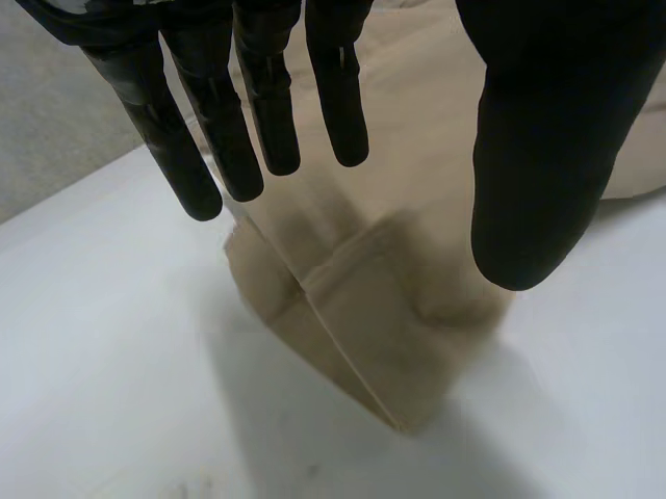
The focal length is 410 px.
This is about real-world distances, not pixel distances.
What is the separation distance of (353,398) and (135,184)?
1.335 ft

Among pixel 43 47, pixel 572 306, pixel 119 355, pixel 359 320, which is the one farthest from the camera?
pixel 43 47

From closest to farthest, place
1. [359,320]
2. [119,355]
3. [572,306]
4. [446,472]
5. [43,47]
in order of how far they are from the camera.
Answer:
[446,472]
[572,306]
[359,320]
[119,355]
[43,47]

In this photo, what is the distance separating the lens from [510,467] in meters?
0.112

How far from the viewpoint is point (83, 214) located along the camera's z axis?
0.447 metres

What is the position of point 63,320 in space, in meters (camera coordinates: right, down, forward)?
(-0.184, 0.046, 0.276)

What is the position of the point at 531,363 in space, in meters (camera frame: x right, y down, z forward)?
(0.064, 0.036, 0.133)

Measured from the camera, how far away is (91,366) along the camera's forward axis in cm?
22.3

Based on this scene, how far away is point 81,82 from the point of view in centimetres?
54.4

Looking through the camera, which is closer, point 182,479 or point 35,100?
point 182,479

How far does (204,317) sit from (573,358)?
170 millimetres

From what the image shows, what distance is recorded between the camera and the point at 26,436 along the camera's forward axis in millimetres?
200

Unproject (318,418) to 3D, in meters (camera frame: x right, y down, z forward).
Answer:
(-0.005, 0.059, 0.146)

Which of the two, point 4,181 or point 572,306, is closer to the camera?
point 572,306

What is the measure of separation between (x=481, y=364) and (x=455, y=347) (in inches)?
0.44

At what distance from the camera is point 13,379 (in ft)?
0.801

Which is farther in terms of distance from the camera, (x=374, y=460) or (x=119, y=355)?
(x=119, y=355)

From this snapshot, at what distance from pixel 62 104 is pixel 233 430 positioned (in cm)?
57.4

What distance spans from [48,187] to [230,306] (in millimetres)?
517

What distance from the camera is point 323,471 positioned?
0.428 feet

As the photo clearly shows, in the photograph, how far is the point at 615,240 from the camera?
15.7cm

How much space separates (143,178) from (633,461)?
48.5 centimetres

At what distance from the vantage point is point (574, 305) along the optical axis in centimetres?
14.3
